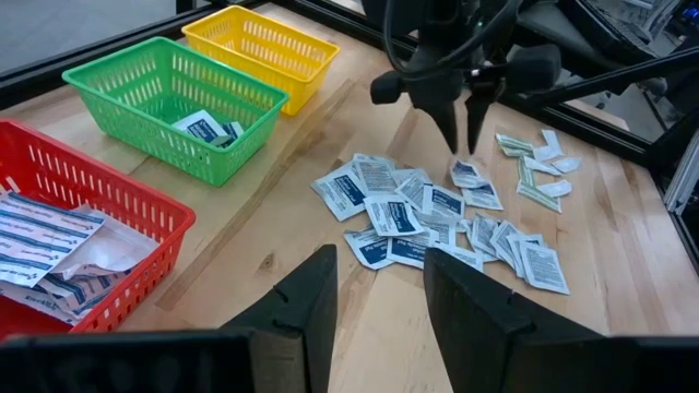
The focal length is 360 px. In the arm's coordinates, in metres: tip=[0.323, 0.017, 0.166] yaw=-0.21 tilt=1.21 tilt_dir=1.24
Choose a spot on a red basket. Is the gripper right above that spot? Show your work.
Red basket: at (55, 175)
Going straight down, the gripper lands: below the image
Error right in the image ≈ -0.190 m
Error up in the image ≈ 0.125 m
Image right, in the arm's axes = (cos(yaw), sin(yaw)) = (cos(-0.21), sin(-0.21)) = (0.978, -0.208)
Image up, in the arm's axes = (-sin(yaw), cos(yaw)) = (0.208, 0.978)
Move = error right × image right + error up × image up = -0.190 × (0.978, -0.208) + 0.125 × (0.208, 0.978) = (-0.160, 0.162) m
Goal = tip + move = (0.323, 0.017) + (-0.160, 0.162) = (0.163, 0.179) m
Length of the move = √((-0.160)² + 0.162²) = 0.228 m
Lined up (within 0.02 m)? 0.228 ≥ 0.02, so no
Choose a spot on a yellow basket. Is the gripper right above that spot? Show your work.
Yellow basket: at (280, 55)
Going straight down, the gripper lands: below the image
Error right in the image ≈ -0.079 m
Error up in the image ≈ 0.412 m
Image right, in the arm's axes = (cos(yaw), sin(yaw)) = (cos(-0.21), sin(-0.21)) = (0.978, -0.208)
Image up, in the arm's axes = (-sin(yaw), cos(yaw)) = (0.208, 0.978)
Move = error right × image right + error up × image up = -0.079 × (0.978, -0.208) + 0.412 × (0.208, 0.978) = (0.008, 0.419) m
Goal = tip + move = (0.323, 0.017) + (0.008, 0.419) = (0.331, 0.436) m
Length of the move = √(0.008² + 0.419²) = 0.419 m
Lined up (within 0.02 m)? 0.419 ≥ 0.02, so no
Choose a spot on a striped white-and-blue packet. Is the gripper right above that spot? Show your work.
Striped white-and-blue packet: at (45, 230)
Going straight down, the gripper lands: below the image
Error right in the image ≈ -0.171 m
Error up in the image ≈ 0.081 m
Image right, in the arm's axes = (cos(yaw), sin(yaw)) = (cos(-0.21), sin(-0.21)) = (0.978, -0.208)
Image up, in the arm's axes = (-sin(yaw), cos(yaw)) = (0.208, 0.978)
Move = error right × image right + error up × image up = -0.171 × (0.978, -0.208) + 0.081 × (0.208, 0.978) = (-0.150, 0.115) m
Goal = tip + move = (0.323, 0.017) + (-0.150, 0.115) = (0.173, 0.132) m
Length of the move = √((-0.150)² + 0.115²) = 0.189 m
Lined up (within 0.02 m)? 0.189 ≥ 0.02, so no
